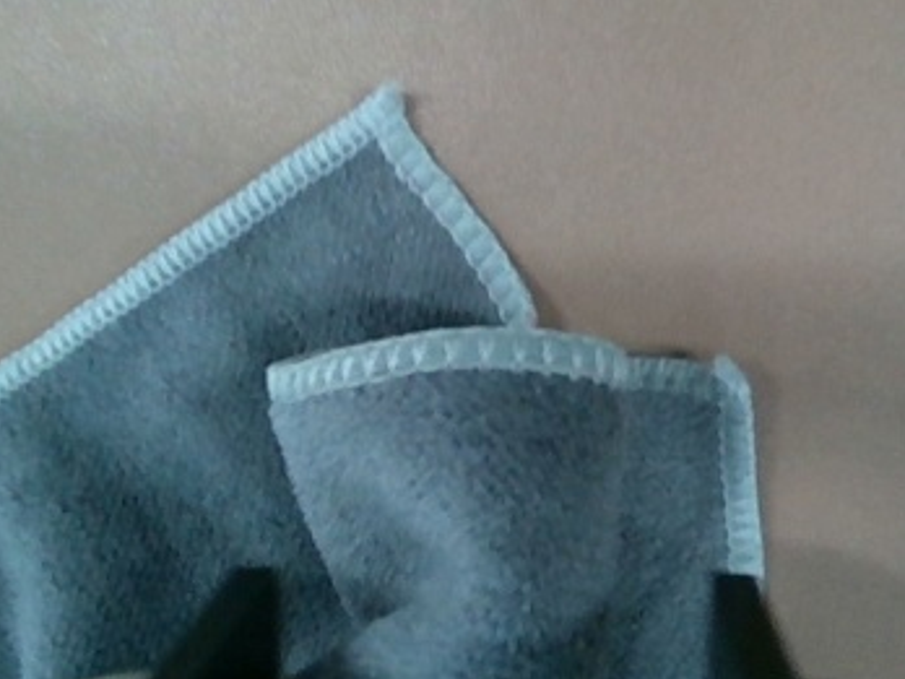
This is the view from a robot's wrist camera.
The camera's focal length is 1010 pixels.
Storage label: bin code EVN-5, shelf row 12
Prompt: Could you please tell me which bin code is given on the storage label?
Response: The bin code given on the label is EVN-5.

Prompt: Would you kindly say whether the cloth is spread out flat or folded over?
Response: The cloth is folded over on itself.

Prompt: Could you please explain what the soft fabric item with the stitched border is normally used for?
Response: It is normally used for wiping or drying things.

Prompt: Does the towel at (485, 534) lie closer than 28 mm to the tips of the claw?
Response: No.

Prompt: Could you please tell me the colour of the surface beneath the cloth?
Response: The surface beneath the cloth is a brownish beige.

